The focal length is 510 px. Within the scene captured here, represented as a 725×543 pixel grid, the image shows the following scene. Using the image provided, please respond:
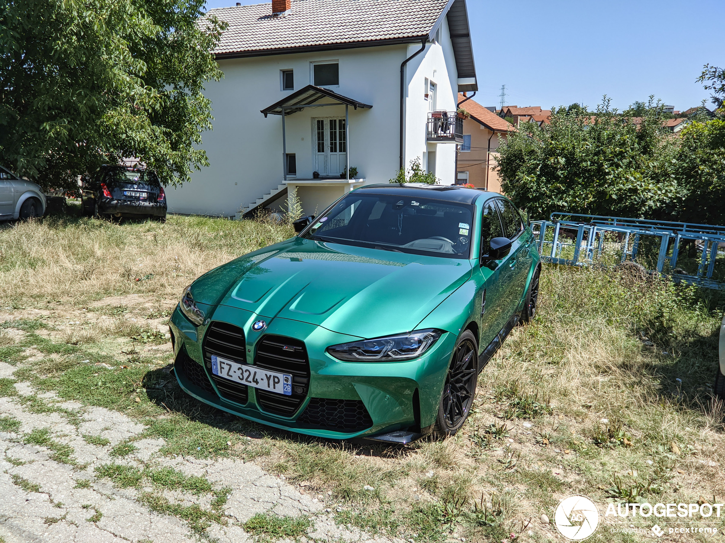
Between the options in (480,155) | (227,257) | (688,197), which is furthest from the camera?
(480,155)

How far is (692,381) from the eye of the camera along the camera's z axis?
4719mm

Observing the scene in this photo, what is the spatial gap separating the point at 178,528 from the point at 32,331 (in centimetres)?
359

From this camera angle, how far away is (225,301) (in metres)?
3.40

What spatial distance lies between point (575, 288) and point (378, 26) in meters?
16.1

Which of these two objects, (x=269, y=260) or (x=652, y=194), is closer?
(x=269, y=260)

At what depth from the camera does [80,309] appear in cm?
599

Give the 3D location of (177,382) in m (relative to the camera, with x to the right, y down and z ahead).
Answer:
(-1.42, 0.85, 3.93)

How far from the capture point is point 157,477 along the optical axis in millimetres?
2891

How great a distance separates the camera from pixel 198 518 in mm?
2611

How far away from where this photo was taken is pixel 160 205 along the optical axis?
47.4 ft

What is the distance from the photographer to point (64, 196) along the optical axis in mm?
16578

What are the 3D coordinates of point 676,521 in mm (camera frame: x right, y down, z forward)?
(1760, 1396, 2857)

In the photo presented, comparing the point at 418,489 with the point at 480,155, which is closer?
the point at 418,489

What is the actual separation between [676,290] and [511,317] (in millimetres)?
3592

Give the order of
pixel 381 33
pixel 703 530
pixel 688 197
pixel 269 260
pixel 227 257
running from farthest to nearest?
pixel 381 33, pixel 688 197, pixel 227 257, pixel 269 260, pixel 703 530

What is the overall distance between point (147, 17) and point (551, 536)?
1435 centimetres

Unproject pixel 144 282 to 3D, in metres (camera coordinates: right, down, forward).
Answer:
(-3.07, 0.16, 7.20)

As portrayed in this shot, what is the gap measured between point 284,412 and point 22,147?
11514mm

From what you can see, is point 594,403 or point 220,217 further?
point 220,217

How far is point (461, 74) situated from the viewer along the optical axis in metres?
27.1

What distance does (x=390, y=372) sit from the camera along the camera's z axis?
9.68 ft

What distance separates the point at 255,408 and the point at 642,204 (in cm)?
1397
